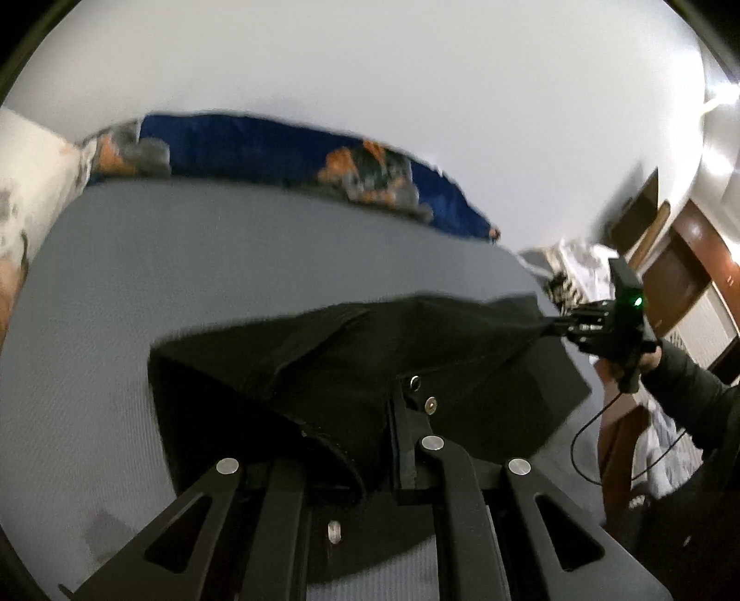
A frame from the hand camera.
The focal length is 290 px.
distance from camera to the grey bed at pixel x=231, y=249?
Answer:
298 mm or so.
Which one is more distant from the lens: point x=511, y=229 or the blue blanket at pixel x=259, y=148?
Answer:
Point x=511, y=229.
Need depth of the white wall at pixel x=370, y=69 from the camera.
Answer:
Approximately 392 mm.
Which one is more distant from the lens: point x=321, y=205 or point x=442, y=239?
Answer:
Point x=442, y=239 is further away.
